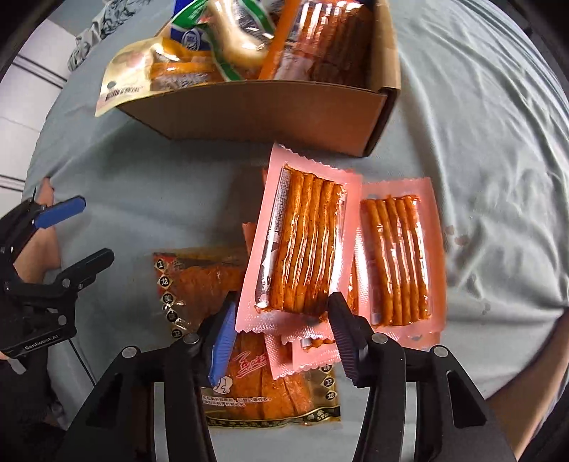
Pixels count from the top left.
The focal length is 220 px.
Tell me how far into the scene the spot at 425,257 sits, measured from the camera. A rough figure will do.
approx. 11 centimetres
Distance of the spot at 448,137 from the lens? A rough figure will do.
approx. 12 centimetres
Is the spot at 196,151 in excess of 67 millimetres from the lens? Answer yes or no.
yes
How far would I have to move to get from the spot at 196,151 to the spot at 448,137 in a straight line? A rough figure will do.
approx. 19 centimetres
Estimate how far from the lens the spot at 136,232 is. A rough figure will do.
approx. 15 centimetres
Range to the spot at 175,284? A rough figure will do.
approx. 13 centimetres
